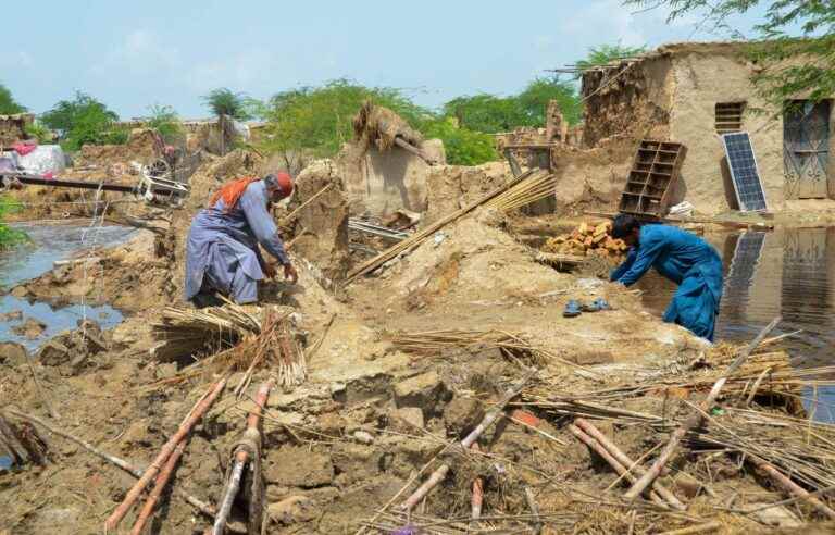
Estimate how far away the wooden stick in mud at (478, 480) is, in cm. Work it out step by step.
Edge pixels: (478, 443), (477, 519)
Actual size ~ 36.2 cm
Size in pixels = sqrt((478 - 477)**2 + (519 - 443)**2) = 76 px
Focal length ~ 860 px
Depth = focal length * actual size / size in pixels = 860 * 36.2 / 76 = 409.6 cm
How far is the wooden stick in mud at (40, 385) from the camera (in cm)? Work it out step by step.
Edge pixels: (27, 349), (59, 418)
Actual size ~ 46.3 cm
Size in pixels = sqrt((59 - 27)**2 + (418 - 349)**2) = 76 px
Depth = focal length * actual size / size in pixels = 860 * 46.3 / 76 = 523.9 cm
